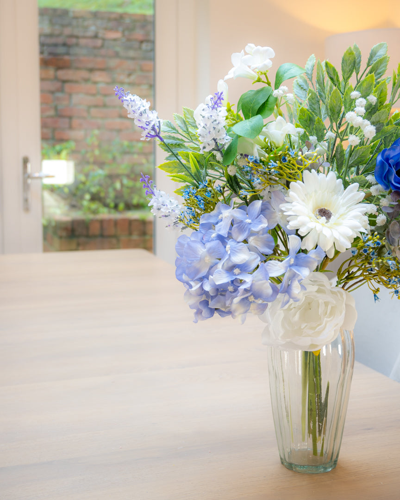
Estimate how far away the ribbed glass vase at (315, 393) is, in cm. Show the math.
Opposite edges: (310, 351), (310, 473)
True size ≈ 13.0 cm
Size in pixels = 473 - 351 = 122 px
Focal length ≈ 550 px
Distance from the camera = focal length · true size / size in pixels = 550 · 13.0 / 122 = 58.6 cm
